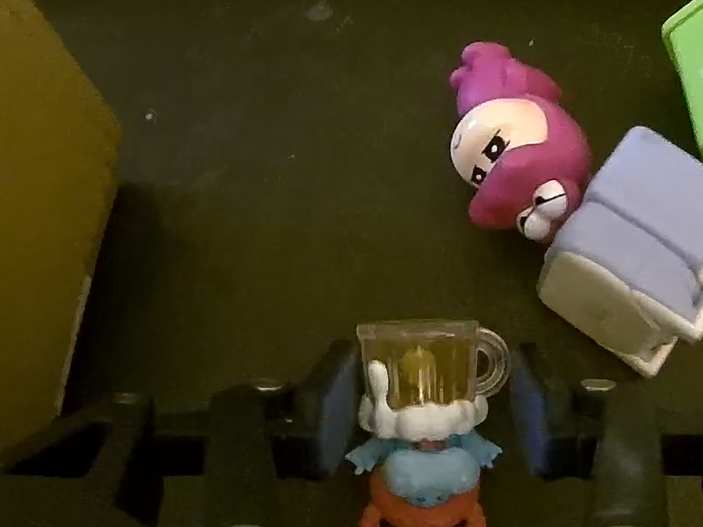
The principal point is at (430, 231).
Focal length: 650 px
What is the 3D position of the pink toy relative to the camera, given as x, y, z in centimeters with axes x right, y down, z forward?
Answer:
(2.4, -1.2, 16.9)
